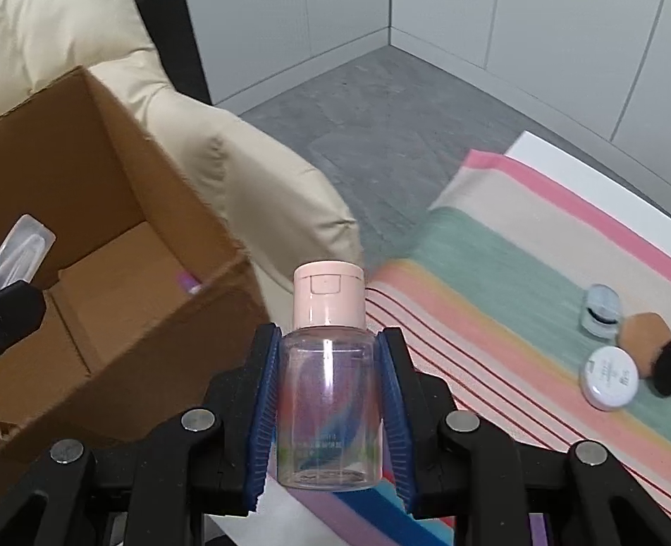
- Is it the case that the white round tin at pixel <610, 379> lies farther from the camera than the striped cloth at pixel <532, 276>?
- No.
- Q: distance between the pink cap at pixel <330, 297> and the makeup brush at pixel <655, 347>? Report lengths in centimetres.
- Approx. 36.6 cm.
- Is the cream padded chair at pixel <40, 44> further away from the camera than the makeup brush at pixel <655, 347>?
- Yes.
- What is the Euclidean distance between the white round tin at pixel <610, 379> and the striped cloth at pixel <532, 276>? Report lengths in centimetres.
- Approx. 12.6 cm.
